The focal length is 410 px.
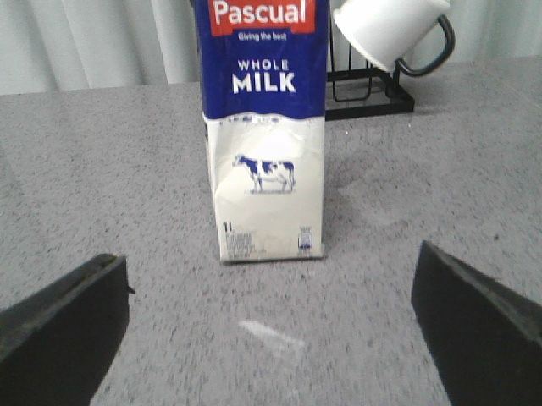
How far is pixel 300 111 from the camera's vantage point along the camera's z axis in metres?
0.239

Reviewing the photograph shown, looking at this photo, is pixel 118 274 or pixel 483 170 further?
pixel 483 170

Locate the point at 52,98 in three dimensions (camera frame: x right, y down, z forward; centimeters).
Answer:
(-31.8, -12.5, 60.9)

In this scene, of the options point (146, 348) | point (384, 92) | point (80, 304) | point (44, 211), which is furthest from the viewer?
point (384, 92)

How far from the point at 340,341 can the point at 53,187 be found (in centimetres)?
31.1

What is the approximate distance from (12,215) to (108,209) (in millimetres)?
85

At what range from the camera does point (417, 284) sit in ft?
0.337

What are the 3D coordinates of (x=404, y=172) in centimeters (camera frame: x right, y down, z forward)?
(12.5, -1.1, 39.2)

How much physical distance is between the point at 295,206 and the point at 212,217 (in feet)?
0.337

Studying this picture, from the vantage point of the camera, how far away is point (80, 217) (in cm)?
36.2

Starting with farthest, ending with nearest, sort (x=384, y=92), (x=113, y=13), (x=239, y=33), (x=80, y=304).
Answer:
(x=113, y=13), (x=384, y=92), (x=239, y=33), (x=80, y=304)

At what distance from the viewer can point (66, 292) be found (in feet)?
0.255

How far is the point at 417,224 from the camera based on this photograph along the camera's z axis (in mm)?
329

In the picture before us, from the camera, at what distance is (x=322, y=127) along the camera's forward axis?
246 millimetres

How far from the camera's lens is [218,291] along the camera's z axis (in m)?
0.282

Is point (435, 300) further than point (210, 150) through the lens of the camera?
No

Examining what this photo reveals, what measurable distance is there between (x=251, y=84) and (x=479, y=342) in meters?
0.184

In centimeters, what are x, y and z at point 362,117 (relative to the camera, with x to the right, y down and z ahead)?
(10.9, -8.0, 49.9)

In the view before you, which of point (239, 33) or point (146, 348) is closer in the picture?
point (239, 33)

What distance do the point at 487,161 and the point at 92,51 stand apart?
53.3 cm

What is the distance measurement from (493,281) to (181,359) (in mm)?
202

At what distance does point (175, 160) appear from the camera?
0.436 meters

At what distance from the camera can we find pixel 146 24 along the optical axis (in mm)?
600
